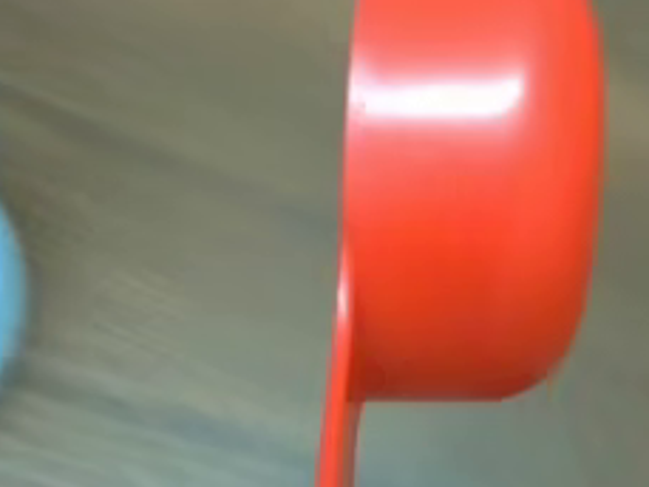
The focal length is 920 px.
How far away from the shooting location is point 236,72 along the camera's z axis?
0.44m

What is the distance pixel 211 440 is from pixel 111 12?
22.1cm

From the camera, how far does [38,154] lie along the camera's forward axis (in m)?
0.40

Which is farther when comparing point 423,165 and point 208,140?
point 208,140

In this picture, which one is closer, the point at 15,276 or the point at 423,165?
the point at 423,165

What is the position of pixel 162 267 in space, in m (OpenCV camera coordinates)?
(-0.065, 0.010, 0.378)

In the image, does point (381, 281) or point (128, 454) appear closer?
point (381, 281)

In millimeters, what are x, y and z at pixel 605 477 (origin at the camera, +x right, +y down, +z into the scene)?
(110, 91, 350)

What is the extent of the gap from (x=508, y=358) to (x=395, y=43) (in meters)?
0.04

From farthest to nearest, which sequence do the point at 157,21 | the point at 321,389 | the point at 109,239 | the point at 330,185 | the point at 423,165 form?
the point at 157,21 → the point at 330,185 → the point at 109,239 → the point at 321,389 → the point at 423,165

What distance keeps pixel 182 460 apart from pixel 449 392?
240 mm

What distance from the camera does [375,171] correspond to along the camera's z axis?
10.0 cm

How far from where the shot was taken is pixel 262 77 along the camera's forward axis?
0.44 meters

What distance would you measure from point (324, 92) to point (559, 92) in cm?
34.3

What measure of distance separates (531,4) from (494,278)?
0.03 metres

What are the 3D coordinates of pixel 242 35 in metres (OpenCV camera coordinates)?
(-0.039, -0.099, 0.453)

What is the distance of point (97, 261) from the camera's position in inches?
14.80

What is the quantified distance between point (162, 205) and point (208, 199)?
19mm

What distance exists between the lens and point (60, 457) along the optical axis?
33.0 cm

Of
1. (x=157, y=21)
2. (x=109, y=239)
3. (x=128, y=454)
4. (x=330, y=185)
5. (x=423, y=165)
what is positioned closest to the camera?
(x=423, y=165)

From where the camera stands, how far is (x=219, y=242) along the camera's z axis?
0.39 meters

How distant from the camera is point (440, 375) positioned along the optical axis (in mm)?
110

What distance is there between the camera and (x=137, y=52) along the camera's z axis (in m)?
0.44
